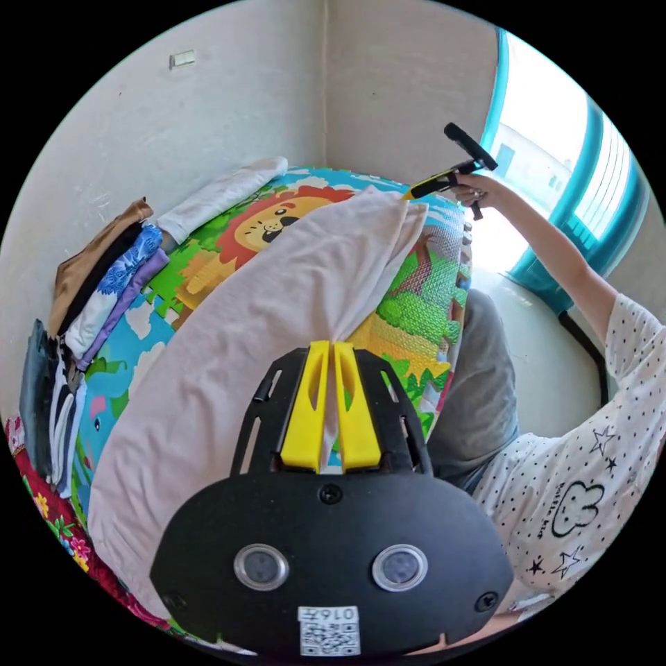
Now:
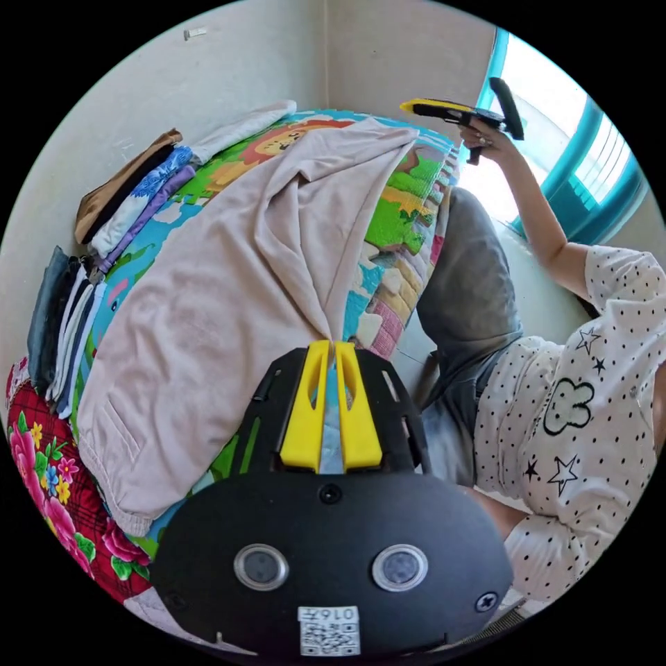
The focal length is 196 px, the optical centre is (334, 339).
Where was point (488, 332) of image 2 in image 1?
[483, 450]
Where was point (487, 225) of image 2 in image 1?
[500, 344]
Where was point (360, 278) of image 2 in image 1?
hidden
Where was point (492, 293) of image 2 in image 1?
[494, 415]
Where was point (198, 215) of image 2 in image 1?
[166, 348]
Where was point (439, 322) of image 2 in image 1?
[437, 439]
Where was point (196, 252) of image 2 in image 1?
[170, 414]
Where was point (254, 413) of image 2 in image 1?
on the gripper
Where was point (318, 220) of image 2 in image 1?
hidden
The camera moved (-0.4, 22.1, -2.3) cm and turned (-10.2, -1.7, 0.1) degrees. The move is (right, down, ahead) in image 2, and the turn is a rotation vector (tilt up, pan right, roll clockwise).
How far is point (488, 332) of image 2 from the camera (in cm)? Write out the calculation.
Same point in image 1: (483, 450)
Lens distortion: too large to triangulate
Depth ≈ 39.8 cm
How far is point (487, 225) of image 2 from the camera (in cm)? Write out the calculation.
Same point in image 1: (500, 344)
Lens distortion: too large to triangulate
Depth ≈ 33.4 cm
